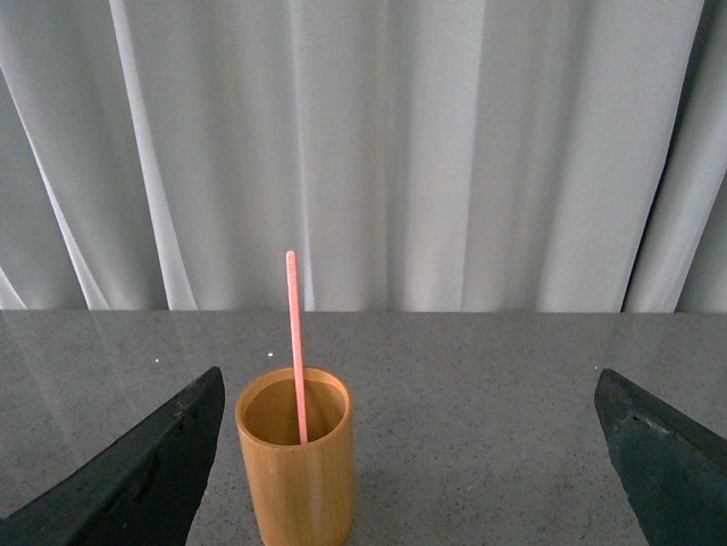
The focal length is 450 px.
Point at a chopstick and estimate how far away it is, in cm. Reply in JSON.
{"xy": [297, 342], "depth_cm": 34.3}
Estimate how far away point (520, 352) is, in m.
0.567
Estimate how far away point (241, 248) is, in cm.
63.1
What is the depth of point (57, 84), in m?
0.503
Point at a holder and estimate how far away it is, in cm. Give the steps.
Location: (297, 466)
Opposite edges: (243, 457), (352, 456)
Span in the image = sqrt((352 - 243)^2 + (457 - 456)^2) = 109 px
Real span ≈ 7.5 cm
Distance from the camera = focal length * real span / span in the image = 450 * 7.5 / 109 = 31.0 cm
